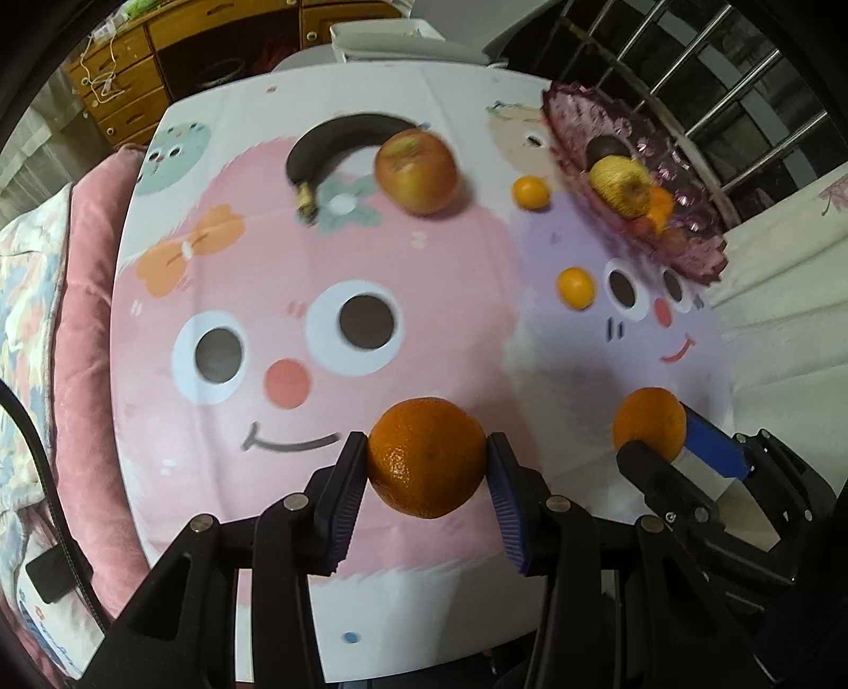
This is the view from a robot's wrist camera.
Operator: Determine whether the big orange at 425,445 is narrower than 1 inch. Write 1 for yes and 0 for no.
Robot: 0
Operator: Which one is closer up, the big orange at 425,445 or the dark banana at 334,137?
Robot: The big orange is closest.
